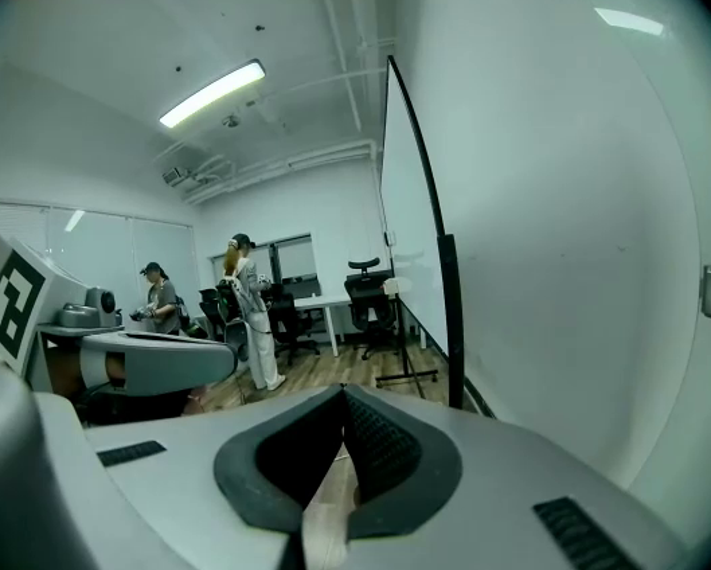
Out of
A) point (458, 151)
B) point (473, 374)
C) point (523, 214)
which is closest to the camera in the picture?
point (523, 214)

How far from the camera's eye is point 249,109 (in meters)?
2.119

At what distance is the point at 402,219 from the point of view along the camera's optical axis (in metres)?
0.859

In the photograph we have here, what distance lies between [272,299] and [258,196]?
1.954 meters

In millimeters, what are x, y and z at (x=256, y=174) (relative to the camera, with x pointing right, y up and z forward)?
(-1507, 1709, 2674)

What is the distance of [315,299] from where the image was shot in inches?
110.73

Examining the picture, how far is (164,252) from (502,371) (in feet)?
13.652

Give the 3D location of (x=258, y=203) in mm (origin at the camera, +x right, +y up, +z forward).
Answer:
(-1619, 1378, 3067)

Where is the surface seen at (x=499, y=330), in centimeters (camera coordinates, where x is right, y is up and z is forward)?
(78.5, -24.5, 98.0)

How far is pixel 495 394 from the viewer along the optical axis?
1.027m

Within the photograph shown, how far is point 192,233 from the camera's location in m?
2.945

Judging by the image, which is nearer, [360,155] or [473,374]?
[473,374]

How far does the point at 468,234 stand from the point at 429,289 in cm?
84.2

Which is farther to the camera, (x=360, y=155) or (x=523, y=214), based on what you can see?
(x=360, y=155)

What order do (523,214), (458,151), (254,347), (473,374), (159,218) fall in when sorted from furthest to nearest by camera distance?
(159,218)
(254,347)
(473,374)
(458,151)
(523,214)

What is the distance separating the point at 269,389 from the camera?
6.063ft

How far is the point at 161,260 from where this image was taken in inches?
92.21

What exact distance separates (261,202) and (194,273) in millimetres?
1708

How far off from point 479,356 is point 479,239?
77.6cm

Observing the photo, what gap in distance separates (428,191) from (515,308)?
0.758 m

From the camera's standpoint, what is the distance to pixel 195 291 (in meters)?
2.903

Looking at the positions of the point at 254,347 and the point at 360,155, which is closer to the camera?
the point at 254,347

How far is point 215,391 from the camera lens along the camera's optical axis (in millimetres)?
1818
